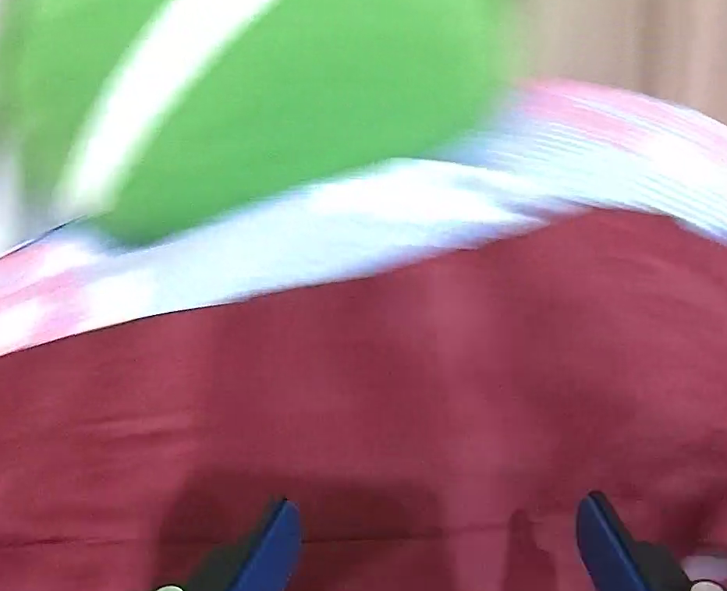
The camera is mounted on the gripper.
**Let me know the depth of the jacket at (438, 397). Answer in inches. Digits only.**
6.2

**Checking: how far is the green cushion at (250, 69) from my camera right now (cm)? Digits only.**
23.4

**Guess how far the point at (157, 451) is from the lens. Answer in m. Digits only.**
0.140

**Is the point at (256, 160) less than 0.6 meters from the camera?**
yes

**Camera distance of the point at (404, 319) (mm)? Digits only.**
182

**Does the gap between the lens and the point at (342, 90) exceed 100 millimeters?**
yes

